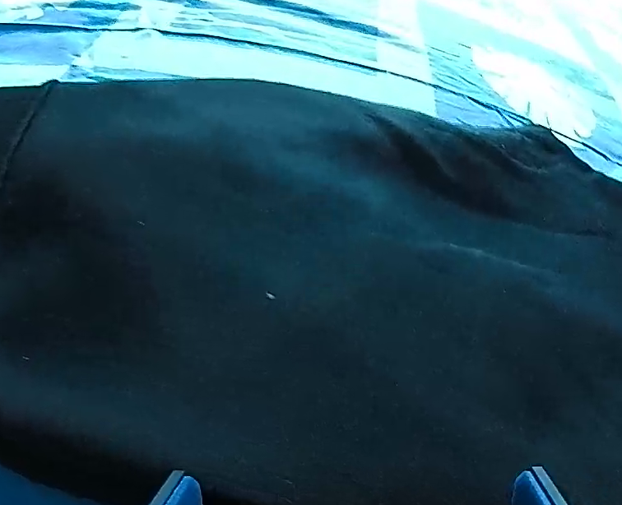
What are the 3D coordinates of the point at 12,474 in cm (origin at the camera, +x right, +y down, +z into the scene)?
(-9.4, 6.3, 12.6)

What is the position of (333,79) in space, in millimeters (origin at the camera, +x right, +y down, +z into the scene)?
(12, -108, 303)

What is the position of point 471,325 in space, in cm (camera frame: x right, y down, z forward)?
(5.9, 2.6, 17.8)

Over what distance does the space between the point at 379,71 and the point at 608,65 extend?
0.385m

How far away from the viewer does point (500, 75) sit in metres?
0.378

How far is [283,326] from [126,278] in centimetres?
5.2

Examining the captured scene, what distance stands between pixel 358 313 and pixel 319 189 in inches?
2.14

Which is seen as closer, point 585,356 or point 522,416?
point 522,416

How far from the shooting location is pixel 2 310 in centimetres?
14.0

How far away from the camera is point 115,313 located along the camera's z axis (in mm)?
145

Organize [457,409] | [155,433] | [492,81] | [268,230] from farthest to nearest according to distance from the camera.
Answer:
[492,81] > [268,230] > [457,409] > [155,433]

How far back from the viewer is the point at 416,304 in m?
0.175

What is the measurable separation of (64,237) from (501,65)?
1.215 ft

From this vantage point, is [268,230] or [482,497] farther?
[268,230]

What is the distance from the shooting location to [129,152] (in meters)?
0.183

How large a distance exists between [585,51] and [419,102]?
36.8 cm

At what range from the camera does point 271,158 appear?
0.196 meters

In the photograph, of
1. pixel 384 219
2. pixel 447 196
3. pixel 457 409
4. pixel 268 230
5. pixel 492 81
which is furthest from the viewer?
pixel 492 81

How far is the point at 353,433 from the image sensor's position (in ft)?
0.457

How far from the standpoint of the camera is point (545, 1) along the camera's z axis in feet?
2.044

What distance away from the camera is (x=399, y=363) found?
0.518 feet

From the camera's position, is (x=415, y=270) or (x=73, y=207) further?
(x=415, y=270)

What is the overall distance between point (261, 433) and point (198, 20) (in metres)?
0.291
